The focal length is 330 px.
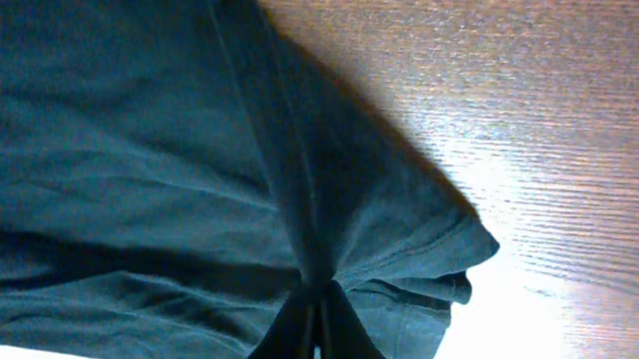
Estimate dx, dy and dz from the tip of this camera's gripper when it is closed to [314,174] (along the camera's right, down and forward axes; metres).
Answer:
(-0.001, -0.037, 0.054)

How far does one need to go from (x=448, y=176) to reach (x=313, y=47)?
0.082m

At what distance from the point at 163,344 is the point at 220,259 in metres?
0.084

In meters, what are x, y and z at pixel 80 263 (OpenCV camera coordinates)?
(-0.129, 0.047, 0.175)

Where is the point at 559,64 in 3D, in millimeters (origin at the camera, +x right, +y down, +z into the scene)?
(94, -44, 124)

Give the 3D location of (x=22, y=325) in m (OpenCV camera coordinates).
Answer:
(-0.181, 0.091, 0.198)

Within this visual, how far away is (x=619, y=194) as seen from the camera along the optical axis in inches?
5.80

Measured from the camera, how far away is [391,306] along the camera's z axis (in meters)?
0.180

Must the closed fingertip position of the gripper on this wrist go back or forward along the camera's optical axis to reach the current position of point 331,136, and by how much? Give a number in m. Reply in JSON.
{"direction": "forward", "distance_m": 0.045}

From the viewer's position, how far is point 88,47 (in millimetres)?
127

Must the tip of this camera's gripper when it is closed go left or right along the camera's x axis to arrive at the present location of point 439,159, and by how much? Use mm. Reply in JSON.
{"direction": "right", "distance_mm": 55}

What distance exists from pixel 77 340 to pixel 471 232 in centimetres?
24.5

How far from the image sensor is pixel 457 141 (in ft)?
0.457

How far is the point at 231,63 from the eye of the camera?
12.8 centimetres

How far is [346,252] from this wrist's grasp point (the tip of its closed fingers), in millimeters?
65

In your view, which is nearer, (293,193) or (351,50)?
(351,50)

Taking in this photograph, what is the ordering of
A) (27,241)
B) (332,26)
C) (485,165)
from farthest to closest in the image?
(27,241), (485,165), (332,26)

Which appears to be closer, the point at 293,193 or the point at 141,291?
the point at 293,193

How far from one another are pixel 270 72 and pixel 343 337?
0.336 feet

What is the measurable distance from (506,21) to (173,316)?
217 millimetres

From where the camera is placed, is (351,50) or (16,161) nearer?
(351,50)

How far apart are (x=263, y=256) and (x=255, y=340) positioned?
63 mm

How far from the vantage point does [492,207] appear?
0.153m

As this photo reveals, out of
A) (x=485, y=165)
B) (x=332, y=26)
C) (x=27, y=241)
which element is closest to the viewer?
(x=332, y=26)

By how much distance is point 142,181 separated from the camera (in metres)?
0.154

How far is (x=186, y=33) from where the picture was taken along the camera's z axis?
0.123 meters

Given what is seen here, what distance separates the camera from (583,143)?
5.41 inches
